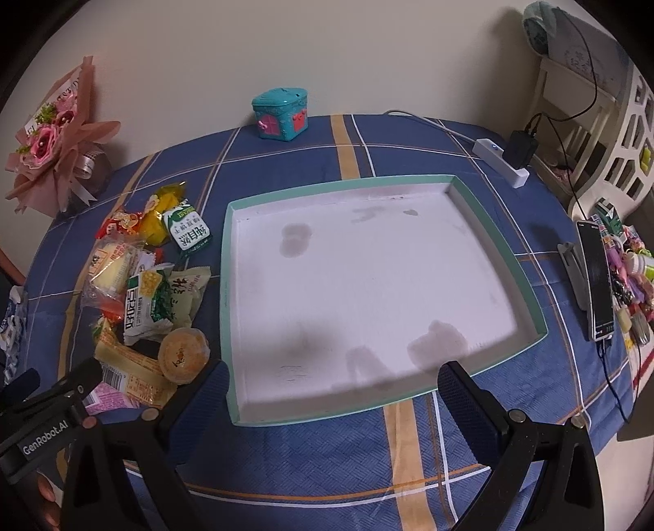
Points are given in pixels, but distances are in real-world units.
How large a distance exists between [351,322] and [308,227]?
0.386 ft

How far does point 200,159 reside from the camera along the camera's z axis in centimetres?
36.3

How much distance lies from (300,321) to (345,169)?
0.223m

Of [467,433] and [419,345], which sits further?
[419,345]

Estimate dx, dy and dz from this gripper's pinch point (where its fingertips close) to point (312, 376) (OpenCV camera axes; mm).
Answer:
(-17, 36, 66)

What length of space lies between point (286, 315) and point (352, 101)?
452 millimetres

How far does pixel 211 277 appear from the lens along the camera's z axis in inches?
9.52

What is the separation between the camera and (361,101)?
410 mm

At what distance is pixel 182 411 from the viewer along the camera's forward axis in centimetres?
6.4

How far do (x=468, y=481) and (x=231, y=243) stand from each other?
0.324 metres

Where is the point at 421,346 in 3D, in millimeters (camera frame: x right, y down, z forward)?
(78, 51, 204)

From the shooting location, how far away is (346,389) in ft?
0.622

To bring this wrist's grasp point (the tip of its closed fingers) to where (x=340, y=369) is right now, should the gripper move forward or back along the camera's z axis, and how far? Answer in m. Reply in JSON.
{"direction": "forward", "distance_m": 0.068}

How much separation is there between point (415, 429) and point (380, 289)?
0.424ft

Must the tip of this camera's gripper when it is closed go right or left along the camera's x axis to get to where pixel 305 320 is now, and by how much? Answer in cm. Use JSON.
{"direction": "left", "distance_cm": 2.4}

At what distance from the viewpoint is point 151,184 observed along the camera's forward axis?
343 mm

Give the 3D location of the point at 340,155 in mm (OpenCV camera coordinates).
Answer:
(14, -198, 340)

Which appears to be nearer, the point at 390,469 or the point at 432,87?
the point at 390,469

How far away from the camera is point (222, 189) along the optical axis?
1.022 feet

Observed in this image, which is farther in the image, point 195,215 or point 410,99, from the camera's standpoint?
point 410,99

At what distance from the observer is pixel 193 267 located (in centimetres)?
23.5

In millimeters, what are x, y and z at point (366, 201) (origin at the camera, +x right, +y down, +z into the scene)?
(41, -103, 289)

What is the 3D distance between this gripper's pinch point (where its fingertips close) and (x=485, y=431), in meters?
0.085

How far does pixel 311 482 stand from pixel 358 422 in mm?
64

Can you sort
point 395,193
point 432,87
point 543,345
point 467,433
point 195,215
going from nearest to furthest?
point 467,433 < point 543,345 < point 195,215 < point 395,193 < point 432,87

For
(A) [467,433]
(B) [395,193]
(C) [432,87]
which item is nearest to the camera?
(A) [467,433]

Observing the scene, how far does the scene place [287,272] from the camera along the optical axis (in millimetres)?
243
